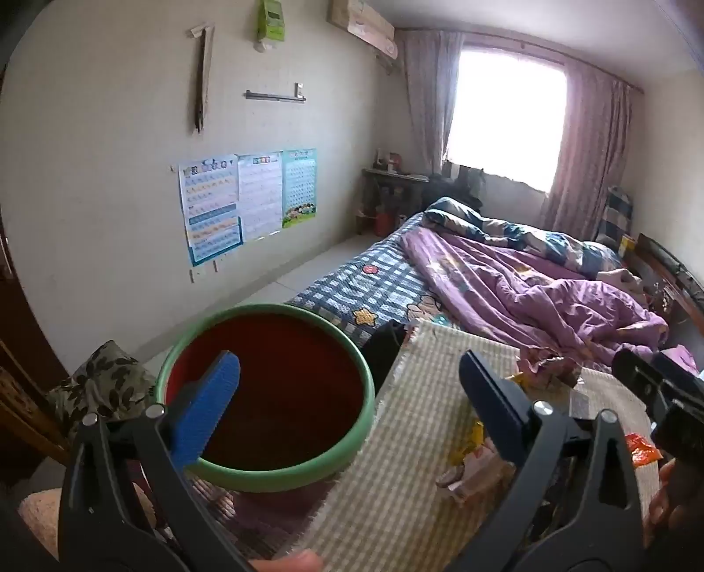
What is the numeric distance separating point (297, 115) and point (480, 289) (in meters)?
1.637

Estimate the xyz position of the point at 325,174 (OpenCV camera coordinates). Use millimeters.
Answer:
(-211, -871, 2200)

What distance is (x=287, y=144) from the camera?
1.693 meters

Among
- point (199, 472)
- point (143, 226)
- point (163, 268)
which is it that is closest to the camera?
point (199, 472)

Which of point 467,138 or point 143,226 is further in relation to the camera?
point 467,138

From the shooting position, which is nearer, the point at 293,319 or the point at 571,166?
the point at 293,319

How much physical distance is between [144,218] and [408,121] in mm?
2668

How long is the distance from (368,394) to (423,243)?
1.358 m

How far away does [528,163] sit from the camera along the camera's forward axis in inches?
84.83

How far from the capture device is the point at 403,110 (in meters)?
2.552

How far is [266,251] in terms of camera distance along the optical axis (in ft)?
6.224

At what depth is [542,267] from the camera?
1.301 m

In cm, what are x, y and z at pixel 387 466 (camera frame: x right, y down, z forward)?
(3.9, 20.0, 23.2)

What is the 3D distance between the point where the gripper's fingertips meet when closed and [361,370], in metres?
0.173

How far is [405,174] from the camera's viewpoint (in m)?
2.771

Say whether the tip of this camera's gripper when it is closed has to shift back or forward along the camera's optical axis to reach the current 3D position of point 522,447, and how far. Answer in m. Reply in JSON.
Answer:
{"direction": "back", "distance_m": 0.077}

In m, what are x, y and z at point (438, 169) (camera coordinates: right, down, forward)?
(0.916, -1.112, 2.568)

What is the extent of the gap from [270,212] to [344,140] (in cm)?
104.4

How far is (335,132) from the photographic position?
210.5 centimetres

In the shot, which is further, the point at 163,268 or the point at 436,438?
the point at 163,268

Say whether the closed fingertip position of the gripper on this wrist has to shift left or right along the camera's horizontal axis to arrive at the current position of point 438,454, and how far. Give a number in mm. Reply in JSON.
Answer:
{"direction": "right", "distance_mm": 98}

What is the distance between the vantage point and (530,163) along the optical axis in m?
2.142

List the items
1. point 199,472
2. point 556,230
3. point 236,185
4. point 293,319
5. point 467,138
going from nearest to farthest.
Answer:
point 199,472 → point 293,319 → point 236,185 → point 556,230 → point 467,138

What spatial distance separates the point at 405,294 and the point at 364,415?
950 mm

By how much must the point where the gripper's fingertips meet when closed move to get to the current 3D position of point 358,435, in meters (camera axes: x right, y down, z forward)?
(0.008, 0.107, 0.080)

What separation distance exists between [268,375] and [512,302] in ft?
3.341

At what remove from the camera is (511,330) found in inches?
34.69
